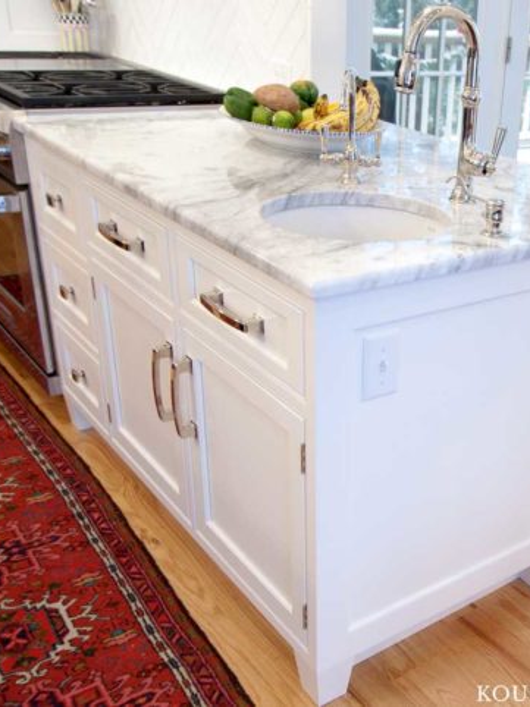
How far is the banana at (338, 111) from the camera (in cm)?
177.9
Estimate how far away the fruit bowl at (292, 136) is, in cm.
181.1
